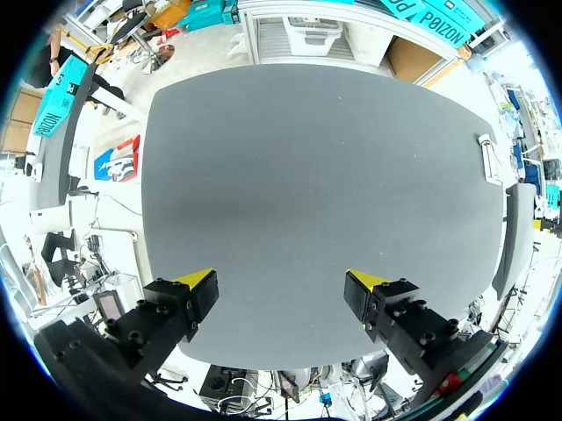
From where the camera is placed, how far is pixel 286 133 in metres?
0.307

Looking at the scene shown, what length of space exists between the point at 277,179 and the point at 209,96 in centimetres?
22.0

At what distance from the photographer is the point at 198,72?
100.6cm

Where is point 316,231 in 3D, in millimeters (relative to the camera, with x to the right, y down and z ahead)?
(62, 40, 315)

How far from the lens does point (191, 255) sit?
1.038ft

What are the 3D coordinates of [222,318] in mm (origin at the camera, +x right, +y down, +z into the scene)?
(-120, 228, 323)

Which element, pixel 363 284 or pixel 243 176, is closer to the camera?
pixel 363 284

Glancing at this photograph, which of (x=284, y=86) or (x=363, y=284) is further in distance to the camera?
(x=284, y=86)

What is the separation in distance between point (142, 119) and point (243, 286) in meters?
1.509

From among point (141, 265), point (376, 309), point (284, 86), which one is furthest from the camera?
point (141, 265)

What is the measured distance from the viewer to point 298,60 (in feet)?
2.952

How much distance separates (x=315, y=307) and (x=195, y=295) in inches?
12.01

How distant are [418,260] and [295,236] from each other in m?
0.290

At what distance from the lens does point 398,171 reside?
310 millimetres

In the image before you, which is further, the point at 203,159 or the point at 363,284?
the point at 203,159

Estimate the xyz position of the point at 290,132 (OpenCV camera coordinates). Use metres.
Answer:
(0.017, -0.135, 0.306)

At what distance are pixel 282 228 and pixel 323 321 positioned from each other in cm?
21.5

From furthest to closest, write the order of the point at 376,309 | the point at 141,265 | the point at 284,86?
the point at 141,265, the point at 284,86, the point at 376,309

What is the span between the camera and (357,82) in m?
0.301

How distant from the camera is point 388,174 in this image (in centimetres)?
31.0

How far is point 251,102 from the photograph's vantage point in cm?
30.3

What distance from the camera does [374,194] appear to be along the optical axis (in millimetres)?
312

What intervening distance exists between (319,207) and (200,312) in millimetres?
262
